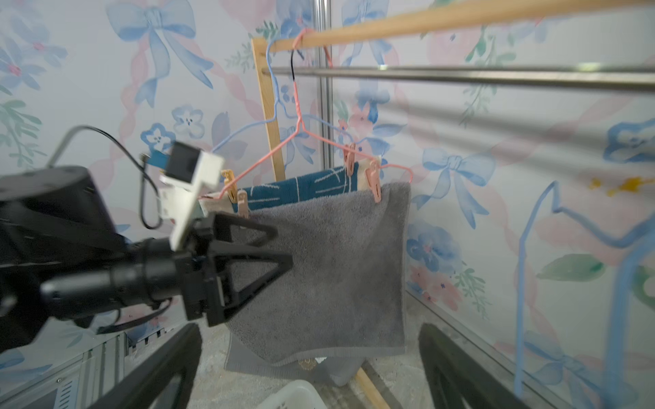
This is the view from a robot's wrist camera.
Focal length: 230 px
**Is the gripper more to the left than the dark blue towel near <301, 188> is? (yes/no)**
No

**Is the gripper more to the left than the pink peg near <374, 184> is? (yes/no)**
Yes

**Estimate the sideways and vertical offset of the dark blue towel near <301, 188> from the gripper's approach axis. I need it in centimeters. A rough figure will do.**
Left by 3 cm, down by 8 cm

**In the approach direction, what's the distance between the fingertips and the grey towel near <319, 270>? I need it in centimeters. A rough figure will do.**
27 cm

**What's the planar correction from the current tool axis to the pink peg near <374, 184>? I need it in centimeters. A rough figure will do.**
Right by 10 cm, down by 6 cm

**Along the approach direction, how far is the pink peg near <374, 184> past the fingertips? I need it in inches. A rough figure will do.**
12 in

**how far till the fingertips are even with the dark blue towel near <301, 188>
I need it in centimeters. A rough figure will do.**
34 cm

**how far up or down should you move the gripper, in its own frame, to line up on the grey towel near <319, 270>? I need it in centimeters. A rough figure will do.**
Down by 21 cm

